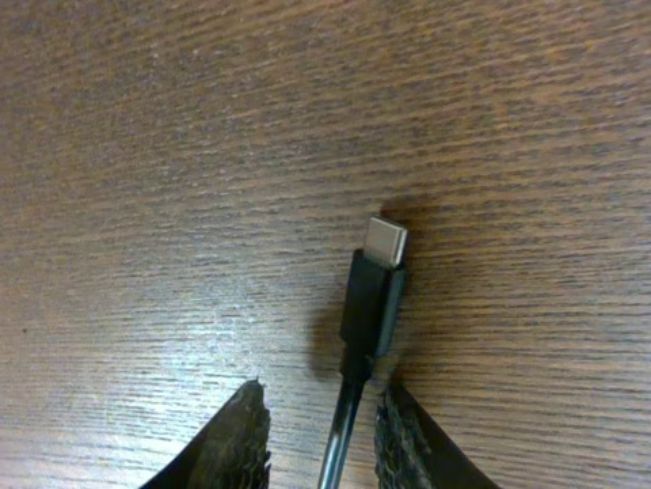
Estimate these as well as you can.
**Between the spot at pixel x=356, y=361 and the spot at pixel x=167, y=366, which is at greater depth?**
The spot at pixel x=167, y=366

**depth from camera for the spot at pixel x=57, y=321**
About 13.8 cm

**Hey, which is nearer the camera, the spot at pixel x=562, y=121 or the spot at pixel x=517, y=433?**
The spot at pixel x=562, y=121

